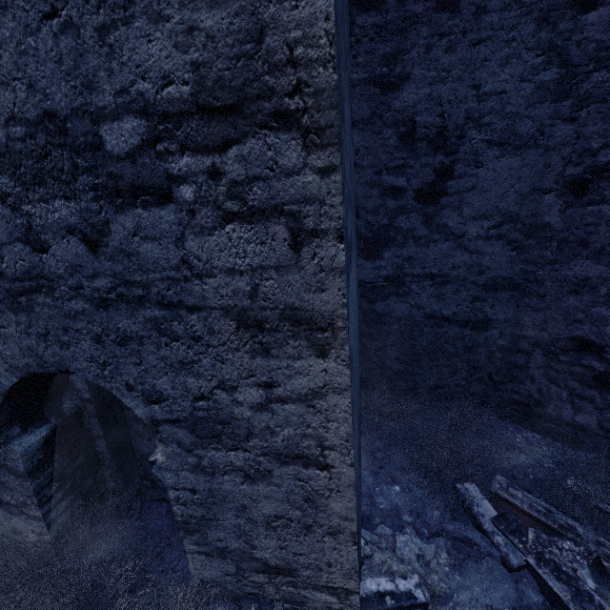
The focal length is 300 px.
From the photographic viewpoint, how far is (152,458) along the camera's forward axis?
1903mm

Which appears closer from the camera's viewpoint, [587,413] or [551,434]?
[587,413]

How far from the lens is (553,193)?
121 inches

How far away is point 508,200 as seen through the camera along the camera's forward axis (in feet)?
10.5

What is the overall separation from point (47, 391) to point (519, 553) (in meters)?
3.88

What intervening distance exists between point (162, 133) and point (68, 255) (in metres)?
0.80

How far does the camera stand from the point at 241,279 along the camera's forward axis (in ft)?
4.62

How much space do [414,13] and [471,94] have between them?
3.02 ft

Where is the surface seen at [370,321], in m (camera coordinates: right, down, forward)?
(0.84, 0.21, 3.92)

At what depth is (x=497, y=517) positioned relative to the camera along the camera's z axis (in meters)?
2.62

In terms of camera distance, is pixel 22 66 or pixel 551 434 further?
pixel 551 434

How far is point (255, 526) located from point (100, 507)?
1.76 meters

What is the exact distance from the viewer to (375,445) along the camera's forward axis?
12.2 feet

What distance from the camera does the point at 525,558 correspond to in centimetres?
235

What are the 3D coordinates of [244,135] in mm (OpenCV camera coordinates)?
(-241, -673, 1214)

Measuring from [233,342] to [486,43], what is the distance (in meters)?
3.60

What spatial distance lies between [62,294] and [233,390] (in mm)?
1036

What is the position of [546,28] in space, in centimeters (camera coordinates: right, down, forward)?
(217, -249, 274)

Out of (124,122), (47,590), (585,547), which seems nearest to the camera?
(124,122)

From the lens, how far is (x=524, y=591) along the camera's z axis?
7.31 ft

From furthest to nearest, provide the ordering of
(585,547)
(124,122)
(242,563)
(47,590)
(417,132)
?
(417,132), (585,547), (47,590), (242,563), (124,122)

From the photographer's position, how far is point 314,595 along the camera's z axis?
6.64 ft
